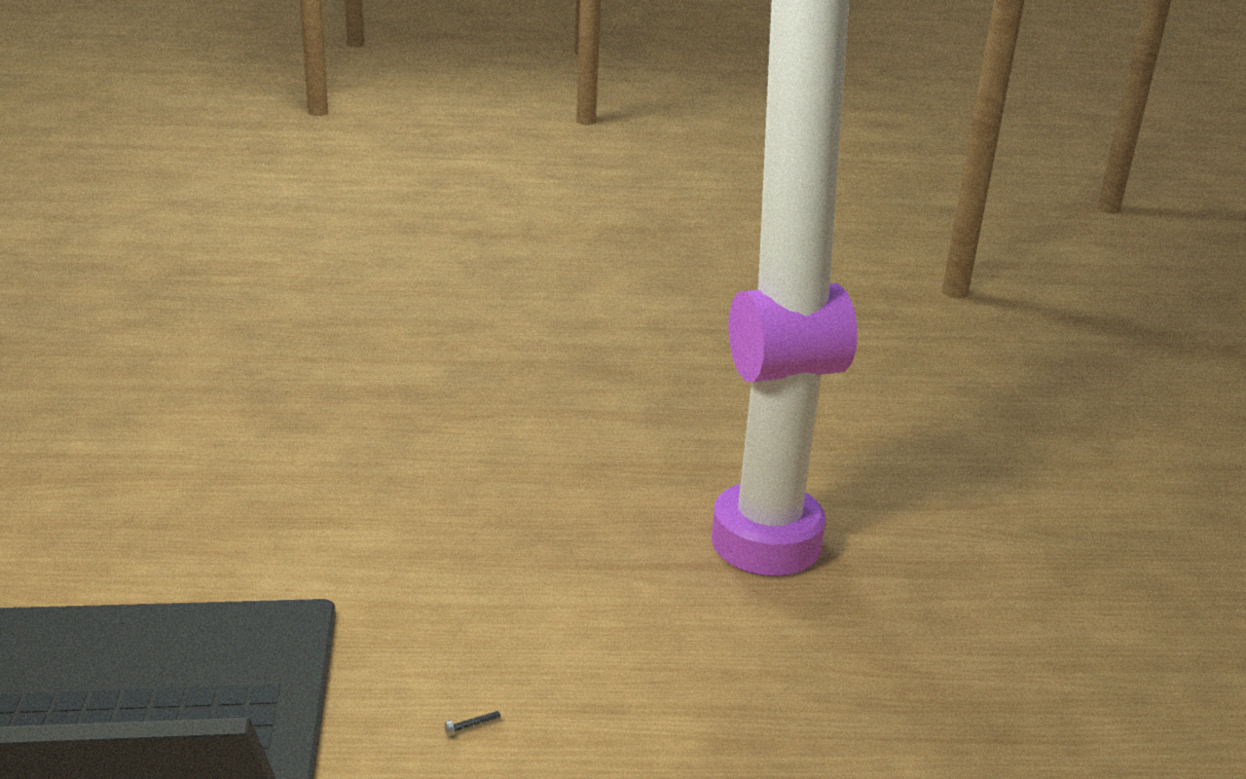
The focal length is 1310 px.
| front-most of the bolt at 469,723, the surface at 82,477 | the bolt at 469,723 |
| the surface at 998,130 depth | 52 inches |
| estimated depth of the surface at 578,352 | 49 inches |
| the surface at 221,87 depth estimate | 76 inches |
